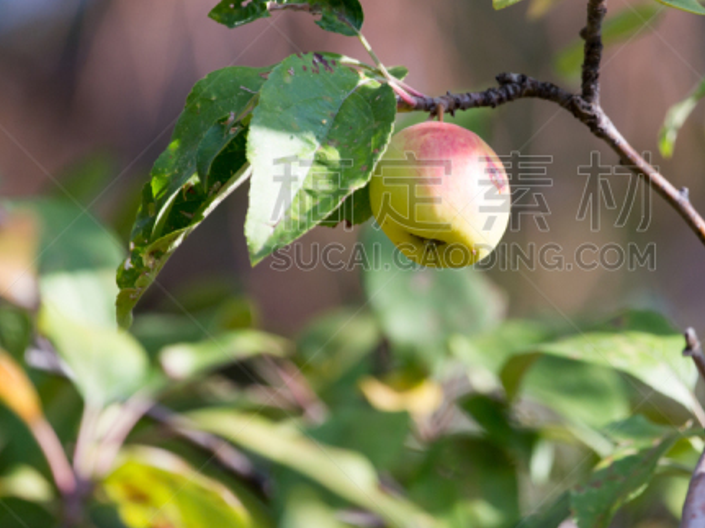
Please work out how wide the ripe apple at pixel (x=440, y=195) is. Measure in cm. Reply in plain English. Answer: The span of the ripe apple at pixel (x=440, y=195) from edge to edge is 4.5 centimeters.
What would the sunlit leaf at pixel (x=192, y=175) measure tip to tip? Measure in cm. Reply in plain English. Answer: Tip to tip, the sunlit leaf at pixel (x=192, y=175) measures about 8.3 centimeters.
